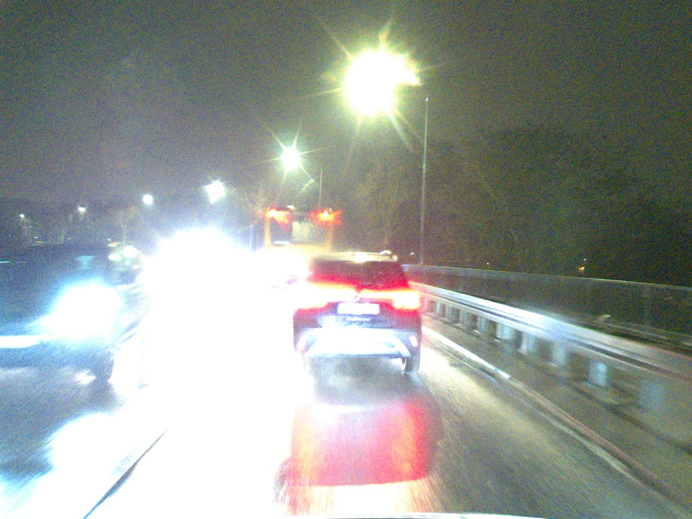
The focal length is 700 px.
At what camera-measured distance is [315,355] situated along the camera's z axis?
26.8ft

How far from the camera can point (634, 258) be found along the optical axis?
97.6ft

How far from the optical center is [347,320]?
823 cm

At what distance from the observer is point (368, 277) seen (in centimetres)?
819

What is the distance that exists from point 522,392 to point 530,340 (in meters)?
2.62

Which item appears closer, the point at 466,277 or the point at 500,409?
the point at 500,409

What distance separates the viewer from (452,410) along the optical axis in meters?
7.06

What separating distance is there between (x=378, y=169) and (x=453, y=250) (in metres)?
9.78

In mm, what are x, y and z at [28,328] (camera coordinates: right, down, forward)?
(-3796, 792, 8552)

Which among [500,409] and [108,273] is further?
[108,273]

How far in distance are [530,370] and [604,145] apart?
26.6m

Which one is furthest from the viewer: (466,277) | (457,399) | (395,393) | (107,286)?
(466,277)

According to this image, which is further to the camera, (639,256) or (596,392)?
(639,256)

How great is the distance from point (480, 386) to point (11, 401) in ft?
17.3

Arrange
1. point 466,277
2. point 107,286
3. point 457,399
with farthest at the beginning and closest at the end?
point 466,277 → point 107,286 → point 457,399

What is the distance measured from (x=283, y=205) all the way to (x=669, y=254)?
61.2 feet

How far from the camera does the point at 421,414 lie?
8.12 metres

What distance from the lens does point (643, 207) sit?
32.9m

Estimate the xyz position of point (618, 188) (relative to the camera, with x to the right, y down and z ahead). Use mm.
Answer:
(13452, -3347, 33926)

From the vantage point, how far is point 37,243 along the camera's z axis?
28.6 feet

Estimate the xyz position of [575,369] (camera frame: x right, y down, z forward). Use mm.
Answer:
(2937, 1343, 8811)

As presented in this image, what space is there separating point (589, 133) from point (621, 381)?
27.6m

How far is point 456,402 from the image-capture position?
7291mm
